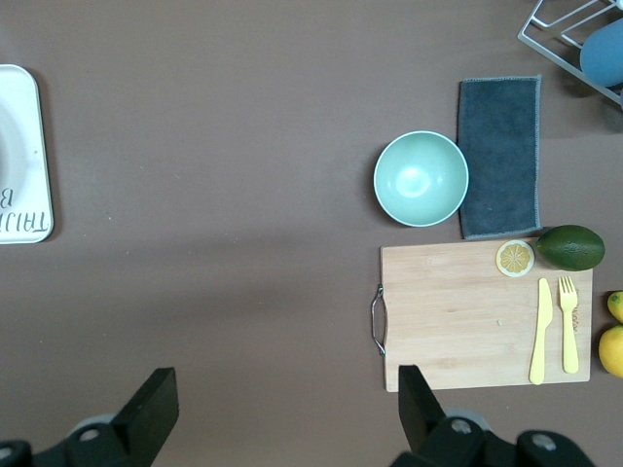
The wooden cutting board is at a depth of 23.2 inches.
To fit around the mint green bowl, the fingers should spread 5.2 inches.
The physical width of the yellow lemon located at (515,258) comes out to 2.3 inches.
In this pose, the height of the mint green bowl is 1.7 inches.
